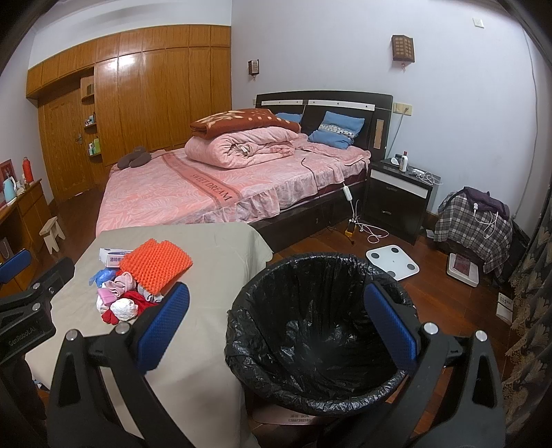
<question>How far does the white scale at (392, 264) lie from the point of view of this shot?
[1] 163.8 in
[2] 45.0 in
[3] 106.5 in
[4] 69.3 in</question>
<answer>2</answer>
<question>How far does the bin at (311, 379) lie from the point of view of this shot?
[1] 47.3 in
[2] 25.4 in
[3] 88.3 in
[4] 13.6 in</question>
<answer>4</answer>
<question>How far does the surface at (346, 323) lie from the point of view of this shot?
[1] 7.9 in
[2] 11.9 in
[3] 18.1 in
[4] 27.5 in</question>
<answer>3</answer>
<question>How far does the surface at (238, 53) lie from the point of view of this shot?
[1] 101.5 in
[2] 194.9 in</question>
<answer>1</answer>
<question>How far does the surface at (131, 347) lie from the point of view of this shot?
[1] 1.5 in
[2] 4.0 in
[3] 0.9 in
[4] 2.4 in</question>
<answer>4</answer>
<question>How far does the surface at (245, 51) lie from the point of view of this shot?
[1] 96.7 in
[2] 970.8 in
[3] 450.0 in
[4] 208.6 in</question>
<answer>1</answer>
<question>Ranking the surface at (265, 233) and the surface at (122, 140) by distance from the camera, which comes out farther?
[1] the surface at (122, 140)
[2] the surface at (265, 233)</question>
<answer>1</answer>
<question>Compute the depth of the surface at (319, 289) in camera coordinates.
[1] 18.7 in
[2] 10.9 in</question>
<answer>1</answer>
